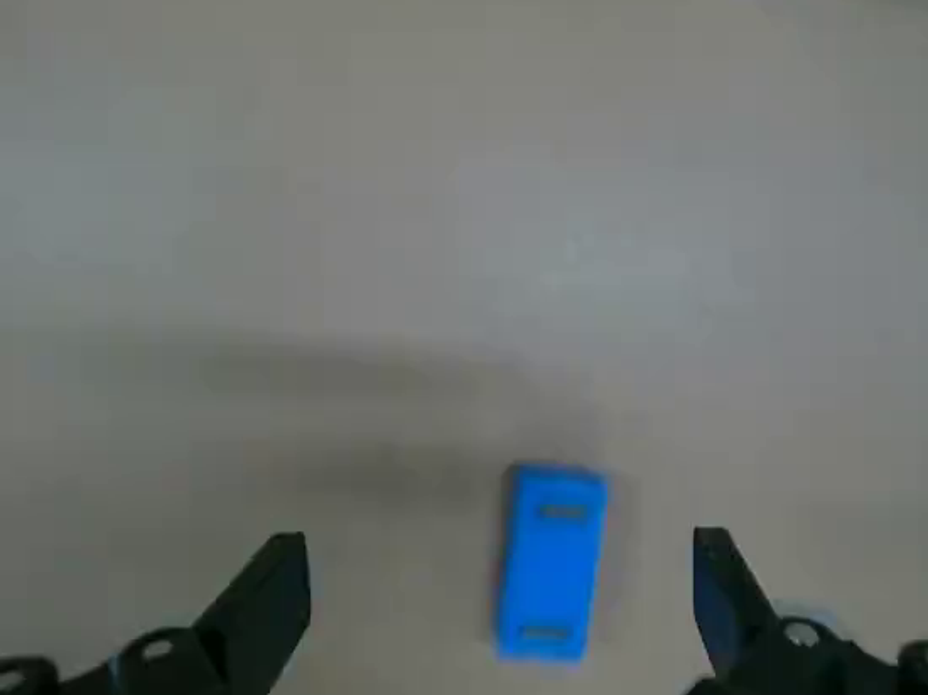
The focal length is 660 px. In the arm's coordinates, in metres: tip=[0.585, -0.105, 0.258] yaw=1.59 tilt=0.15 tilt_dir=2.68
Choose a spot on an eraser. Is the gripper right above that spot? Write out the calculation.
Eraser: at (550, 562)
Where the gripper would land: (501, 400)
Offset right in the picture ≈ 0.026 m
Offset up in the picture ≈ -0.090 m
Picture right, in the arm's axes = (cos(yaw), sin(yaw)) = (cos(1.59), sin(1.59)) = (-0.019, 1.000)
Picture up, in the arm's axes = (-sin(yaw), cos(yaw)) = (-1.000, -0.019)
Move = offset right · picture right + offset up · picture up = 0.026 · (-0.019, 1.000) + (-0.090) · (-1.000, -0.019) = (0.090, 0.028) m
Target = tip + move = (0.585, -0.105) + (0.090, 0.028) = (0.675, -0.077) m
Length of the move = √(0.090² + 0.028²) = 0.094 m
Lined up (within 0.02 m)? 0.094 ≥ 0.02, so no
